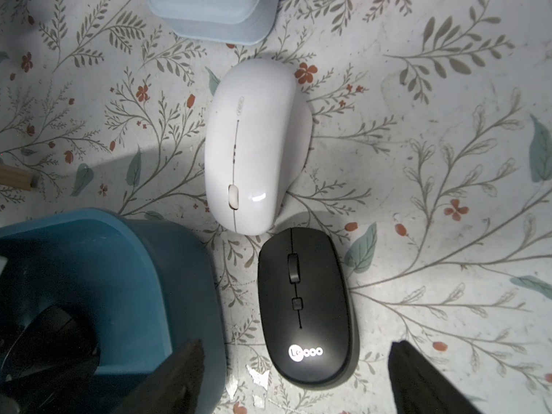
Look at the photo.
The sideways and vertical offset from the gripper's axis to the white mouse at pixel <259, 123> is 1.0 inches to the left and 2.6 inches up.
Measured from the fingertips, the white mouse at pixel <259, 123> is 4.6 inches away.
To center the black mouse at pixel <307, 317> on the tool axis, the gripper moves 0.2 inches to the right and 1.1 inches down.
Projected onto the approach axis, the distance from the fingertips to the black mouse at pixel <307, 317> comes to 1.6 inches.
